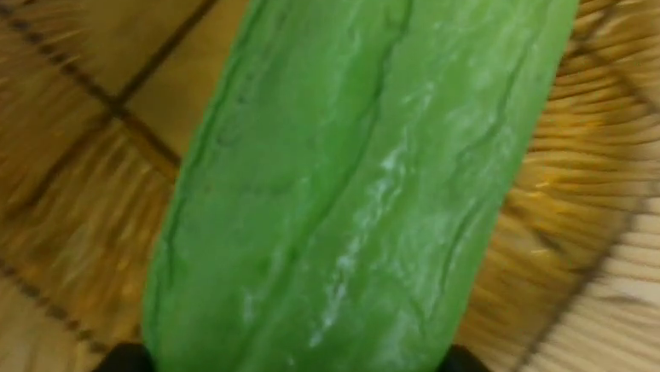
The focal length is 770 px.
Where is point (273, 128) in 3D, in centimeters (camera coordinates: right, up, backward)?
(-0.7, 0.7, -9.5)

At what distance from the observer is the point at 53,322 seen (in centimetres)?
17.0

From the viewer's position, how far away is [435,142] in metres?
0.097

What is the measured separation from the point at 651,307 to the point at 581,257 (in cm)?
2.1

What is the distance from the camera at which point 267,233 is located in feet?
0.307

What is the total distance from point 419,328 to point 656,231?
123 millimetres

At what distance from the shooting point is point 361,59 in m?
0.093

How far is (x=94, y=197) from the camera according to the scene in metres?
0.182

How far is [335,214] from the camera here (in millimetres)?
93

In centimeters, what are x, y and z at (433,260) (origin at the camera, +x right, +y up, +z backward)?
(1.3, -1.0, -10.0)

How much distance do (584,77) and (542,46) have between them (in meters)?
0.119

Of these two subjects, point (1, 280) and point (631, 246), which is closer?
point (1, 280)

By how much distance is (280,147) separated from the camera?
9.4 centimetres

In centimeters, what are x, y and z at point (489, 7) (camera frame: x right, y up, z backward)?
(1.9, 2.2, -9.6)

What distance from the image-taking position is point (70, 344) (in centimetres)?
17.0

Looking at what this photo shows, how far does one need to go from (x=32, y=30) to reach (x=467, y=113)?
12.7cm

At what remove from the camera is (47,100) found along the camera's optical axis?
0.182 metres

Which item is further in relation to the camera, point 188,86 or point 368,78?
point 188,86

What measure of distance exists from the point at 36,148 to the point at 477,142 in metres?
0.120

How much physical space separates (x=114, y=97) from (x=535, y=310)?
118 mm

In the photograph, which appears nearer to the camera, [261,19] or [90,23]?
[261,19]

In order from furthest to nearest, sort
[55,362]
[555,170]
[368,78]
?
[555,170] → [55,362] → [368,78]

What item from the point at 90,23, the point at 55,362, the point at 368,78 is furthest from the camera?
the point at 90,23
